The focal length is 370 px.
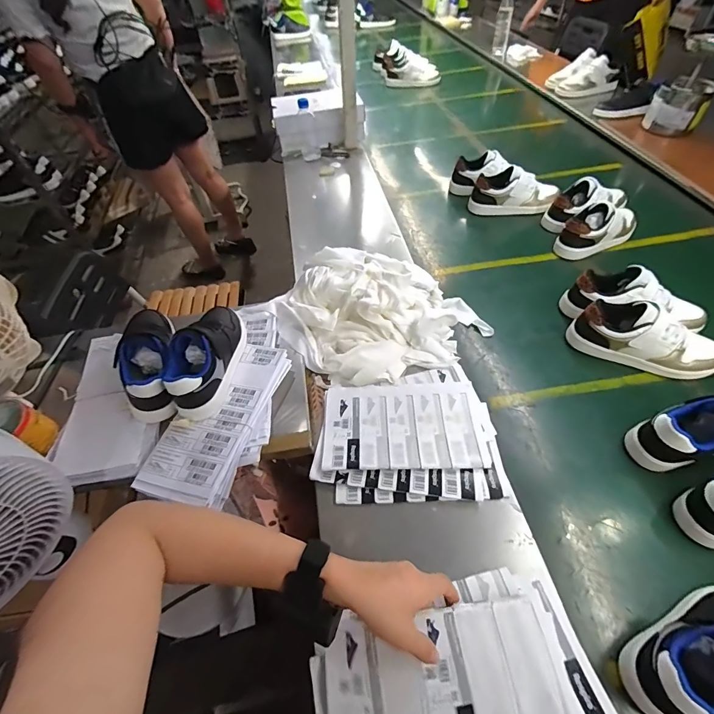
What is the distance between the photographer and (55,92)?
1238mm

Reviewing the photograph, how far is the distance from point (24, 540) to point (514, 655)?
21.48 inches

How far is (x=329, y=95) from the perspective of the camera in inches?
50.93

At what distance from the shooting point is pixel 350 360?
0.617m

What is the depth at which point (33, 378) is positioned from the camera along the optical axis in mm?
632

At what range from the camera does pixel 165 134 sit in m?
1.402

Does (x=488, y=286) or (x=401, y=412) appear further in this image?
(x=488, y=286)

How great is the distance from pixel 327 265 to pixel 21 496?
0.534m

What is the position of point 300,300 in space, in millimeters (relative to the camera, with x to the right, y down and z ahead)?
(-106, -107, 686)

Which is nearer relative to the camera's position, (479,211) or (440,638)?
(440,638)

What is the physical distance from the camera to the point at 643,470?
53.6 centimetres

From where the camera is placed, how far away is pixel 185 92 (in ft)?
4.550

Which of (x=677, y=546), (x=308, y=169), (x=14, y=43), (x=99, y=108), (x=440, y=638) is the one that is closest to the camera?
(x=440, y=638)

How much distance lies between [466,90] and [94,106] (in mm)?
1660

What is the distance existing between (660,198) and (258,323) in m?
1.432

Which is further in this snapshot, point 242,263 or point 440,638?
point 242,263

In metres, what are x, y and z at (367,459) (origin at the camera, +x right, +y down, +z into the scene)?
(0.015, 0.146, 0.525)

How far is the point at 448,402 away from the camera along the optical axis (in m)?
0.580

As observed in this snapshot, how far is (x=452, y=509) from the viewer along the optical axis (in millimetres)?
485

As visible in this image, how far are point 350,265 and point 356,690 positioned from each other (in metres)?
0.584

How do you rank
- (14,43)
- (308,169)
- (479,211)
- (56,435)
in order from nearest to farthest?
(56,435) < (479,211) < (308,169) < (14,43)

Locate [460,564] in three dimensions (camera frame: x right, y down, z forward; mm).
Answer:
(125, 250, 441)

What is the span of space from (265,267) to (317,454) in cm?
161.8
